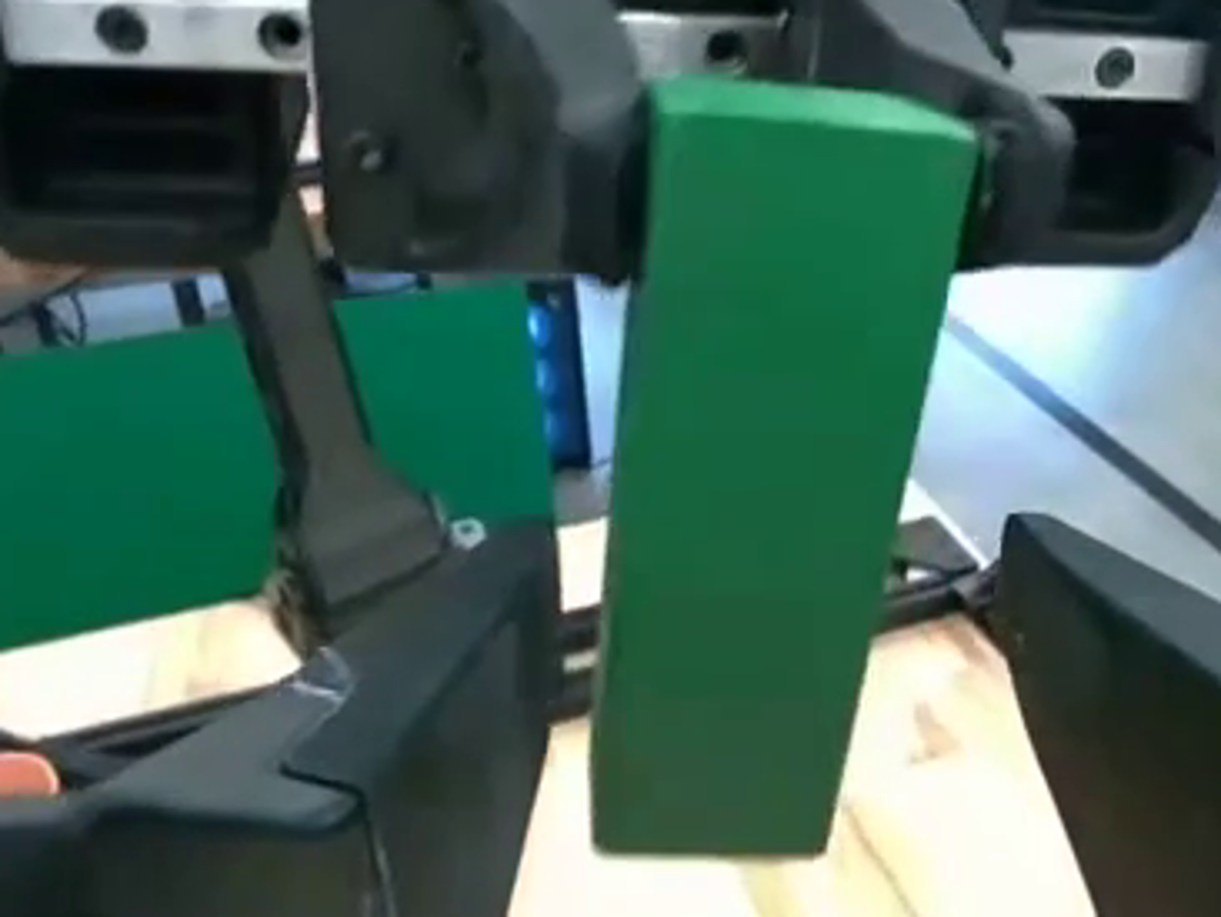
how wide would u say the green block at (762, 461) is About 0.024 m.
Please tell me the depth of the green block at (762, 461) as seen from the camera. About 0.092 m.
